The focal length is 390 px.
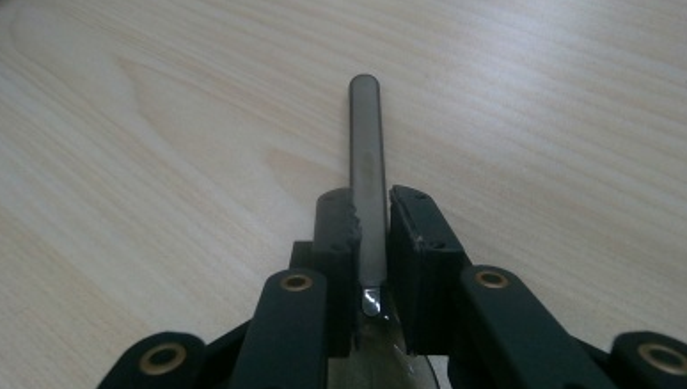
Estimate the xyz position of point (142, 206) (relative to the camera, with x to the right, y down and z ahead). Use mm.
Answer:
(-66, 4, 125)

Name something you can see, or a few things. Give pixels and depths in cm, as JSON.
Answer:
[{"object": "spoon", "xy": [368, 157], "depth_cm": 10.9}]

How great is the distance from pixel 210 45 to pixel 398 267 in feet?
0.442

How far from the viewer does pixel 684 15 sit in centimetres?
18.0

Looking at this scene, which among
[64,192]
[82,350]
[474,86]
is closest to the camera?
[82,350]

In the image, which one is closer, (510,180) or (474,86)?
(510,180)

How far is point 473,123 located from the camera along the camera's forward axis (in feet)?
0.474

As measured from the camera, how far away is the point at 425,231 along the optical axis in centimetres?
8.0

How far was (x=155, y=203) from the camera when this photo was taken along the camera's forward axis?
4.95 inches

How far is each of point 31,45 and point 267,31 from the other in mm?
105

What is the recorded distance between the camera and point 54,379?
3.87 inches

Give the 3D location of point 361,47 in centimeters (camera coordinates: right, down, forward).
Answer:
(0.8, -6.4, 16.7)

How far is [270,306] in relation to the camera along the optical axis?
0.062m

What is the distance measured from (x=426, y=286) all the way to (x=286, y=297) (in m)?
0.028

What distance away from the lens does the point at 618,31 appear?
0.173 metres

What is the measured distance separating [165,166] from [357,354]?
0.093m

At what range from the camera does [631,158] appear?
137mm

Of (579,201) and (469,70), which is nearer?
(579,201)
